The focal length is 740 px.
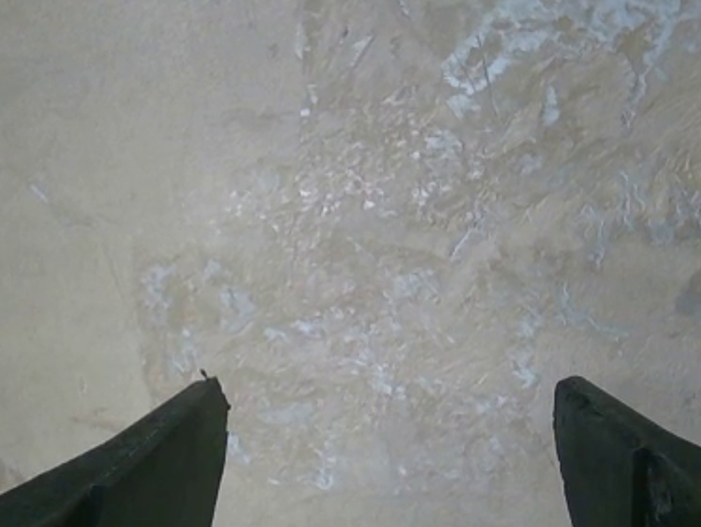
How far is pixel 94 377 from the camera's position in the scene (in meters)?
0.281

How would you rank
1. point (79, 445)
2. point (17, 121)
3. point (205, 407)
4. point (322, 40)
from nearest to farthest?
1. point (205, 407)
2. point (322, 40)
3. point (17, 121)
4. point (79, 445)

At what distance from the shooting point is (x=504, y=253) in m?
0.197

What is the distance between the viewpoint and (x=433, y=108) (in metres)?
0.196

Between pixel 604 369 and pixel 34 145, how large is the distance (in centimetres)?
20.4

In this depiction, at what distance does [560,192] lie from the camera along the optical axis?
0.186m

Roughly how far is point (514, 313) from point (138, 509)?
125 millimetres

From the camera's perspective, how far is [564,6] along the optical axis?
0.577 ft

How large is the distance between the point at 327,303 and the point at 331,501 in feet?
0.227

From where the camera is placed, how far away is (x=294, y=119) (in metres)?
0.216

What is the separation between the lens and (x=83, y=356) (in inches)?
11.03

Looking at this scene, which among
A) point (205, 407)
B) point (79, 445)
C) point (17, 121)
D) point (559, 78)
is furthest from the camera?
point (79, 445)

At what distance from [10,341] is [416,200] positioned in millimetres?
186

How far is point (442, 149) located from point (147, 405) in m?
0.148

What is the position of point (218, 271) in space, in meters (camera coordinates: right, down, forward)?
(-0.042, 0.003, 0.242)

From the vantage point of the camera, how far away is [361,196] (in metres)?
0.212

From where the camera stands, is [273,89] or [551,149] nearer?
[551,149]

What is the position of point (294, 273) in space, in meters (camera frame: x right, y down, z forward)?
(-0.017, 0.003, 0.229)

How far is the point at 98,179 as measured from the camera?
255mm

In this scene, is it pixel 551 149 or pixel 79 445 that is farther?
pixel 79 445

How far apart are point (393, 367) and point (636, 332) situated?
0.071m

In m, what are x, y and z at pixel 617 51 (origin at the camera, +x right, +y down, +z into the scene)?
(0.063, -0.050, 0.173)
